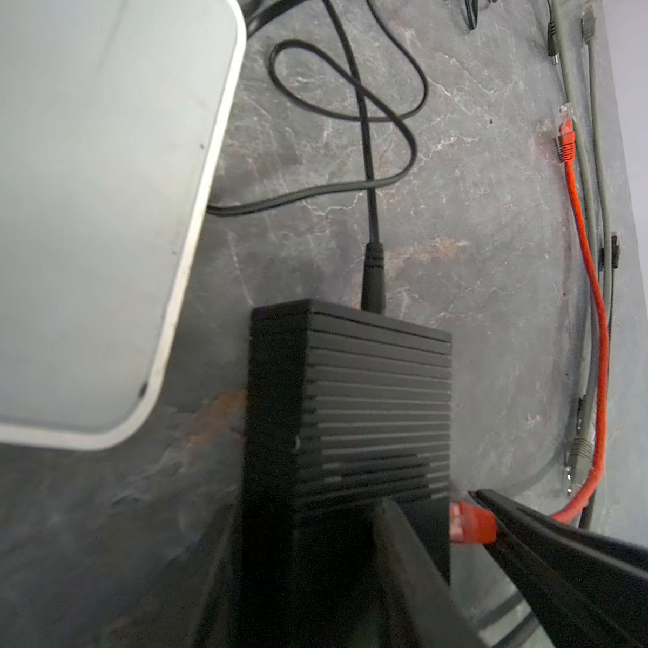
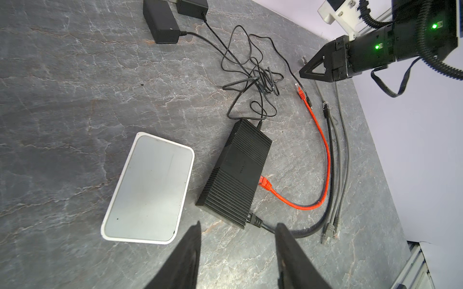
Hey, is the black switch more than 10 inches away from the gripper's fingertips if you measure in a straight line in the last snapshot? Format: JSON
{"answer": false}

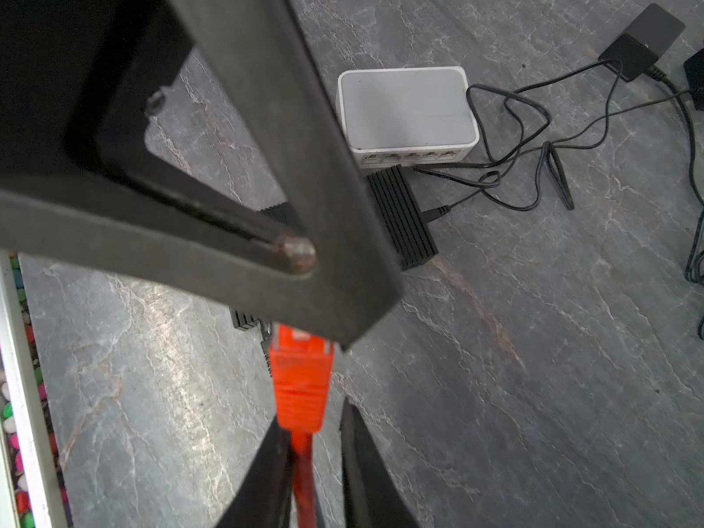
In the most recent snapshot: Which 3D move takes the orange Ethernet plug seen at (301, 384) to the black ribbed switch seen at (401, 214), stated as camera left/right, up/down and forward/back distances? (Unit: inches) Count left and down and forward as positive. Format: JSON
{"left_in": -2.4, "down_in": -2.0, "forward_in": 5.5}

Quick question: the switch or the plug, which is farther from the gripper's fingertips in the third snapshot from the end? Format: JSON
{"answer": "plug"}

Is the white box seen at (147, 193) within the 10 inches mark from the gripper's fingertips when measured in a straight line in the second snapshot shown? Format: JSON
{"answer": true}

